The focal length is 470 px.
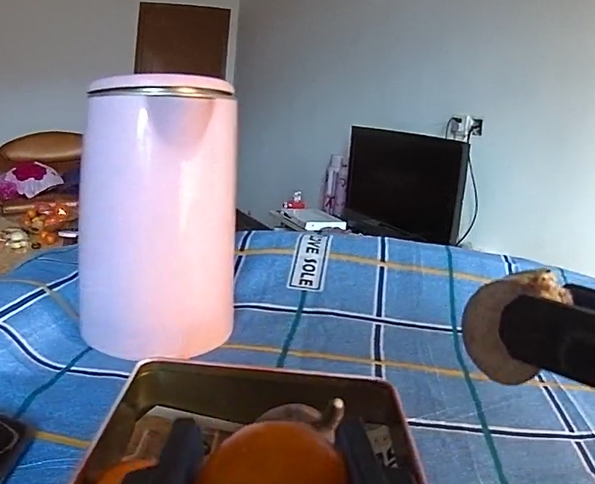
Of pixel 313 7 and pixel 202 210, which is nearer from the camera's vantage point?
pixel 202 210

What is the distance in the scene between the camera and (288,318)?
0.434m

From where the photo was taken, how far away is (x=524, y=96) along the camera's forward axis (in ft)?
5.086

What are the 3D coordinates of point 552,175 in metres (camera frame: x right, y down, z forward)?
(0.905, -0.265, 1.471)

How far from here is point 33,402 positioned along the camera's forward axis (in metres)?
0.256

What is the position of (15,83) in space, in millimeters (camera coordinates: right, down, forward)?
(-2411, -1492, 3371)

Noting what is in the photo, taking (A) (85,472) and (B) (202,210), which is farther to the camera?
(B) (202,210)

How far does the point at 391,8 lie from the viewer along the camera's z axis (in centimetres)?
220.8

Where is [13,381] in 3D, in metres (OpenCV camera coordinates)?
(-0.198, 0.091, 0.268)

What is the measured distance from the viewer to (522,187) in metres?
1.592

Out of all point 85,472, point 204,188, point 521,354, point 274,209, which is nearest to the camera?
point 521,354

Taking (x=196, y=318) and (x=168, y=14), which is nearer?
(x=196, y=318)

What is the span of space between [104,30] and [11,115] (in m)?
1.120

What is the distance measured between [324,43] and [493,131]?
5.059 ft

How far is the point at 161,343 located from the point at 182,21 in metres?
4.372

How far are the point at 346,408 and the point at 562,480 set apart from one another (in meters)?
0.154

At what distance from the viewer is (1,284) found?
36.1 cm

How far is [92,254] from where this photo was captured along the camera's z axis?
328 mm

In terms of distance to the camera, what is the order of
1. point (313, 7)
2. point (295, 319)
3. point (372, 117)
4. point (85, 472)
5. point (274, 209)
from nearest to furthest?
point (85, 472), point (295, 319), point (372, 117), point (313, 7), point (274, 209)

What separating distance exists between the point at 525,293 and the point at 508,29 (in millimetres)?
1863

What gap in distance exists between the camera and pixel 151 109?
29.7 centimetres

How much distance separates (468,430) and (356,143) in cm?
206.1

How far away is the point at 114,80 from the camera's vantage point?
29.8 cm
